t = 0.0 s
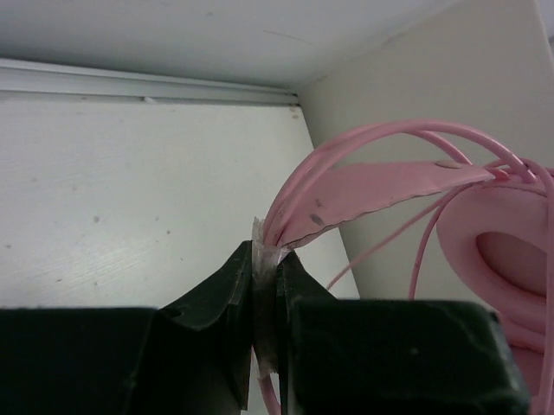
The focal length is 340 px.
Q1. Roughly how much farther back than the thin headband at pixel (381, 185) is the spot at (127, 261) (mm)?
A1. Along the optical axis, the spot at (127, 261) is offset behind the thin headband at pixel (381, 185) by 312 mm.

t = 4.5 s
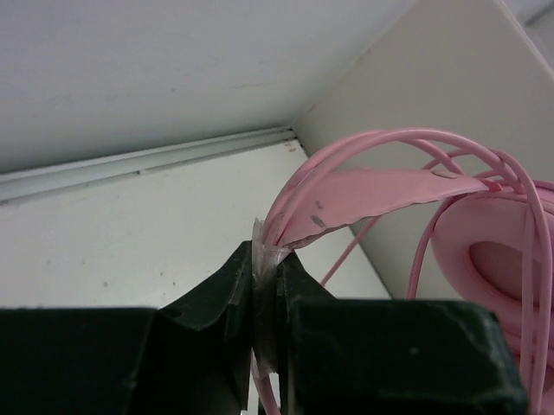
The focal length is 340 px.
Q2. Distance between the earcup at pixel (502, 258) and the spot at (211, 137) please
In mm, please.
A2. distance from the earcup at pixel (502, 258) to the spot at (211, 137) is roughly 717 mm

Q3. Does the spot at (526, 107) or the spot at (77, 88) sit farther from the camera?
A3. Measured from the camera, the farther of the spot at (526, 107) and the spot at (77, 88) is the spot at (526, 107).

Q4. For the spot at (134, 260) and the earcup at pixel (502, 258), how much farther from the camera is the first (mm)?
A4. Along the optical axis, the spot at (134, 260) is offset behind the earcup at pixel (502, 258) by 363 mm.

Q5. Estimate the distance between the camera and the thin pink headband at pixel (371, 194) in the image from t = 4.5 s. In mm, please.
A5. The thin pink headband at pixel (371, 194) in the image from t = 4.5 s appears at a camera distance of 139 mm.

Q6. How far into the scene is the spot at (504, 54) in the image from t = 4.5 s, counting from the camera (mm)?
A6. From the lens, the spot at (504, 54) in the image from t = 4.5 s is about 641 mm away.

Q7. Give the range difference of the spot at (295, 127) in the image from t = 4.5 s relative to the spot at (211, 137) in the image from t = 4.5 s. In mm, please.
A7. The depth of the spot at (295, 127) in the image from t = 4.5 s minus the depth of the spot at (211, 137) in the image from t = 4.5 s comes out to 224 mm.

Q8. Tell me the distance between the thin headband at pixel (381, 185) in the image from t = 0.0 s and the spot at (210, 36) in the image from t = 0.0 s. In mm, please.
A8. From the thin headband at pixel (381, 185) in the image from t = 0.0 s to the spot at (210, 36) in the image from t = 0.0 s it is 516 mm.

